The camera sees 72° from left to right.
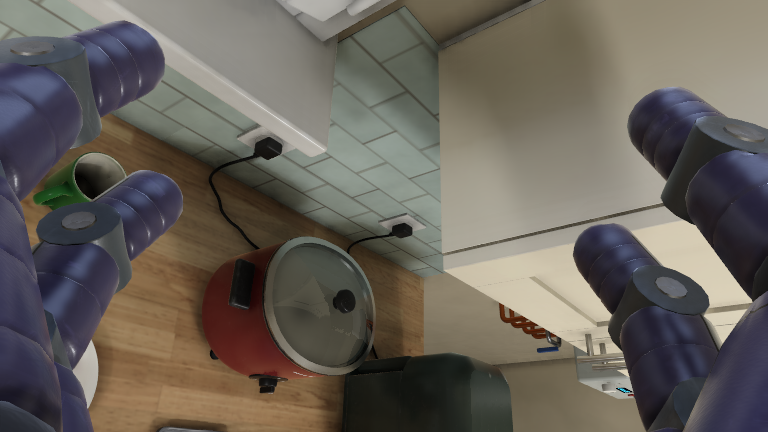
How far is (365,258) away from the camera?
138.5 centimetres

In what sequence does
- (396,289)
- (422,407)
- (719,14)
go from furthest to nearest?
(396,289) → (422,407) → (719,14)

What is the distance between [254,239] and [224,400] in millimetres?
318

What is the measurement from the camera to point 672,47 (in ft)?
1.70

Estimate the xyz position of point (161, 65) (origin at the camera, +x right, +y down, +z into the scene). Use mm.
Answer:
(-58, -39, 137)

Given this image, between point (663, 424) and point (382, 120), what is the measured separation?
0.81 metres

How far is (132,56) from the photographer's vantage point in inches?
5.06

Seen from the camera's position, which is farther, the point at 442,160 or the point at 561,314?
the point at 561,314

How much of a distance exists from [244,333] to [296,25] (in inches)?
19.62

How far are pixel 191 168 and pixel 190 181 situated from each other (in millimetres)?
27

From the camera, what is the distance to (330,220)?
49.17 inches

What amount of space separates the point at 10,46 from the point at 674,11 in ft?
1.92

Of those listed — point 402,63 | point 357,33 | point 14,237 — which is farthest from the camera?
point 402,63

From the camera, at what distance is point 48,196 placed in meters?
0.71

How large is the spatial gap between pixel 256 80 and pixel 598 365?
0.69 m

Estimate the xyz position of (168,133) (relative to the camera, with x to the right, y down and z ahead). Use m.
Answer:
(-0.386, -0.148, 0.943)

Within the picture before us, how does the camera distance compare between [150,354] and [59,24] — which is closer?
[59,24]

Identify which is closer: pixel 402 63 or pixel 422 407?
pixel 402 63

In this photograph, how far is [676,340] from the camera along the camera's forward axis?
12.2 cm

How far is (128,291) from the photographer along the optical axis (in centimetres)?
84.7

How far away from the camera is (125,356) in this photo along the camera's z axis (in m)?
0.82

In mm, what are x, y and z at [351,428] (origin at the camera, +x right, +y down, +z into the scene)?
(-70, 455, 1128)

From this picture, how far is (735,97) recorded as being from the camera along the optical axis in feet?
1.52
